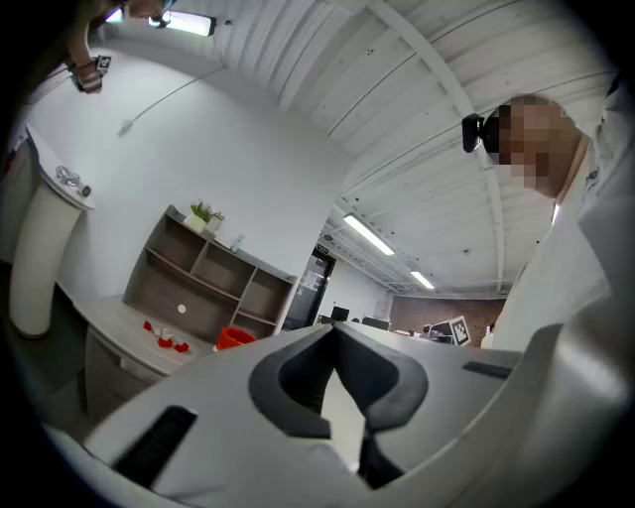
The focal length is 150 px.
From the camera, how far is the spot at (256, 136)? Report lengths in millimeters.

1068

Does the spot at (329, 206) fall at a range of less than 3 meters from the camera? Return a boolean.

True

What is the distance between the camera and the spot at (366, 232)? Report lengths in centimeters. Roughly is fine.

240

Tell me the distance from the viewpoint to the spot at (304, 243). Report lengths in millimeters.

1181

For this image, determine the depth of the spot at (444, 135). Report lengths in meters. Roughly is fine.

1.04

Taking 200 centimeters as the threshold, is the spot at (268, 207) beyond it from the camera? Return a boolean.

False

